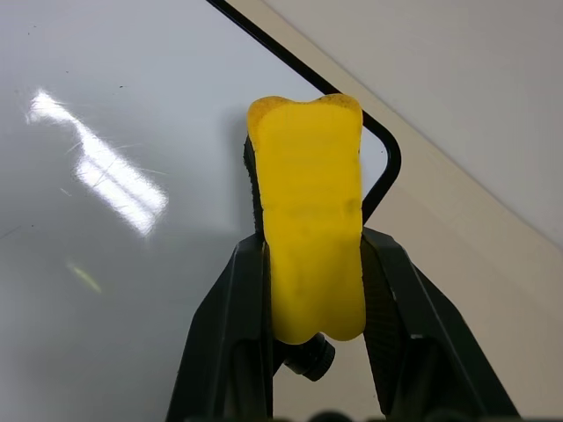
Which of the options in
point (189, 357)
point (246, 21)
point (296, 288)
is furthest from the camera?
point (246, 21)

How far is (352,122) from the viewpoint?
9.9 centimetres

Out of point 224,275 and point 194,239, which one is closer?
point 224,275

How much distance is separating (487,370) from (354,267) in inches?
1.38

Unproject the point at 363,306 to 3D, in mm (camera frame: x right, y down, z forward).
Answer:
(22, 24, 86)

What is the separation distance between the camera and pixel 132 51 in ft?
0.364

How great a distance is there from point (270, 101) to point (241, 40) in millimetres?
36

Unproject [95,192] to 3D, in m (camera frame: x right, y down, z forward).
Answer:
(-0.054, -0.005, 0.103)

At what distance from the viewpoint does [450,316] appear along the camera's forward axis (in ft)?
0.220

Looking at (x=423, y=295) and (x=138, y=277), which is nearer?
(x=423, y=295)

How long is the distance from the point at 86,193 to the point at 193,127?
0.038 meters

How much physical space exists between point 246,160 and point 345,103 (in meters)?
0.036

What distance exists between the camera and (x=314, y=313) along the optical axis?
0.280 feet

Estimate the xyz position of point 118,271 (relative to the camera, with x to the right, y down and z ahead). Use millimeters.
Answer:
(-46, 17, 100)

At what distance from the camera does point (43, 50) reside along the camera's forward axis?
0.348ft

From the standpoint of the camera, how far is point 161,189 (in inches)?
4.19

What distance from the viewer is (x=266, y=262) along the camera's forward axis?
0.084 m

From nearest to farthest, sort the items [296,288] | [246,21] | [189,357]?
1. [189,357]
2. [296,288]
3. [246,21]

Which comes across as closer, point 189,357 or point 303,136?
point 189,357

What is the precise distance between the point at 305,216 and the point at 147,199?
1.95 inches

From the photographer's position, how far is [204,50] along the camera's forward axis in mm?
117

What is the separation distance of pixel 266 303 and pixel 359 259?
29 millimetres

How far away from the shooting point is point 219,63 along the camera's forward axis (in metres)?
0.117
